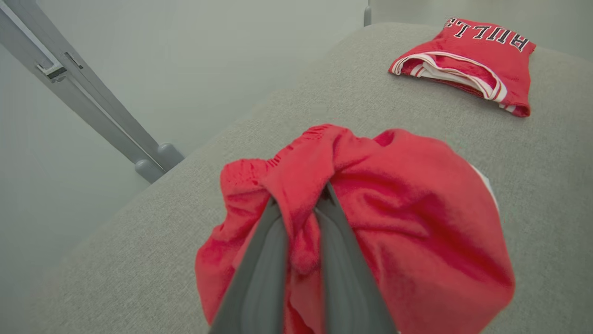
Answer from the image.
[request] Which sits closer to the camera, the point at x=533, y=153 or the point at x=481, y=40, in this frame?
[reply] point at x=533, y=153
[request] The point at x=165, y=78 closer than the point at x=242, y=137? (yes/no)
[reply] no
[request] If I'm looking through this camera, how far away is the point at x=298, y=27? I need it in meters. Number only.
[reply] 0.729
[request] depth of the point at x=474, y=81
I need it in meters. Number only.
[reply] 0.303
